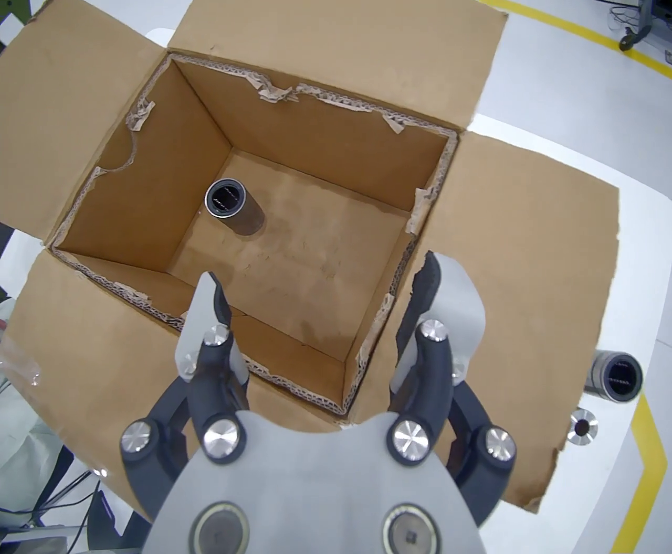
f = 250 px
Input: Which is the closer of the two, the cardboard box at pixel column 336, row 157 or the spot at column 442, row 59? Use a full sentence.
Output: Between the spot at column 442, row 59 and the cardboard box at pixel column 336, row 157, the nearer to the camera turns out to be the spot at column 442, row 59.
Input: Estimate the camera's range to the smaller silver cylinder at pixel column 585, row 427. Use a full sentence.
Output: The smaller silver cylinder at pixel column 585, row 427 sits 230 millimetres from the camera.
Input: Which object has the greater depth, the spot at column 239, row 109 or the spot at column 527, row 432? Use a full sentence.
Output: Of the spot at column 239, row 109 and the spot at column 527, row 432, the more distant from the viewpoint is the spot at column 239, row 109.
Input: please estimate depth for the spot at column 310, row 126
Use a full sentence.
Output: From the lens, the spot at column 310, row 126 is about 259 millimetres away.
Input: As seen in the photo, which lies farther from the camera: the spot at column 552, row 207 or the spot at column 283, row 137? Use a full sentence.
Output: Comparing how far the spot at column 552, row 207 and the spot at column 283, row 137 are from the camera, the farther is the spot at column 283, row 137.
